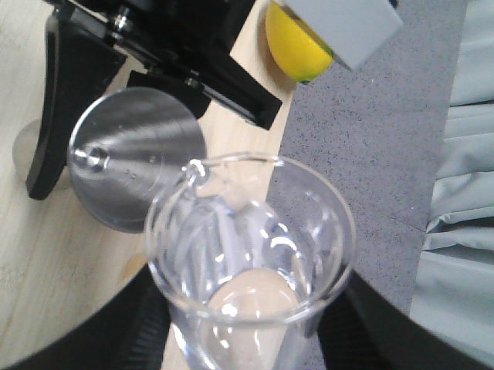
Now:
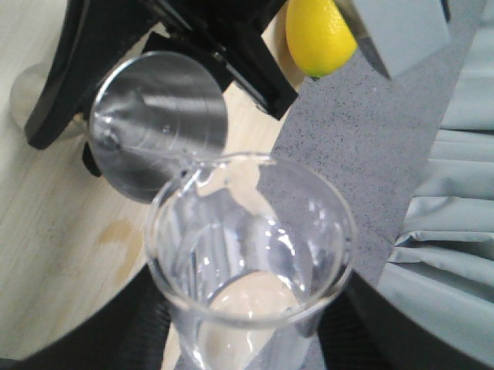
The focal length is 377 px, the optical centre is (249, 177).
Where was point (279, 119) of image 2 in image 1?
[268, 129]
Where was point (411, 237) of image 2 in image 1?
[441, 221]
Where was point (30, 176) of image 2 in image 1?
[46, 227]
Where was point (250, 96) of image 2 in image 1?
[236, 113]
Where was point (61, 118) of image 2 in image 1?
[54, 167]
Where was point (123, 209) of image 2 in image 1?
[140, 242]
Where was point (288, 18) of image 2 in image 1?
[267, 31]
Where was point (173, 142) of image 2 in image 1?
[160, 169]
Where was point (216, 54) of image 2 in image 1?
[190, 80]
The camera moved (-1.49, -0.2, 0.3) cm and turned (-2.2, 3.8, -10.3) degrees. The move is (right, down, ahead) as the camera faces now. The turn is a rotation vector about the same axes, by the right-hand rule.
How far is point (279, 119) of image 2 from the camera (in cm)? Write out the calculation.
In image 1: (268, 129)
Lens distortion: small
Without the rotation = (268, 129) rotated by (2.2, -3.8, 10.3) degrees = (253, 116)
Parallax in x = 253 − 279 = -26 px
Pixels from centre = 253 − 249 = 4 px
Depth = (focal length × move right − pixels from centre × move ahead) ÷ parallax = (377 × (-1.49) − 4 × 0.3) ÷ (-26) = (-561.73 − 1.2) ÷ (-26) = -562.93 ÷ (-26) = 21.7 cm
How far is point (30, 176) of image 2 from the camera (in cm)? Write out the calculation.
In image 1: (46, 227)
Lens distortion: small
Without the rotation = (46, 227) rotated by (2.2, -3.8, 10.3) degrees = (9, 173)
Parallax in x = 9 − 30 = -21 px
Pixels from centre = 9 − 249 = -240 px
Depth = (focal length × move right − pixels from centre × move ahead) ÷ parallax = (377 × (-1.49) − (-240) × 0.3) ÷ (-21) = (-561.73 − (-72)) ÷ (-21) = -489.73 ÷ (-21) = 23.3 cm
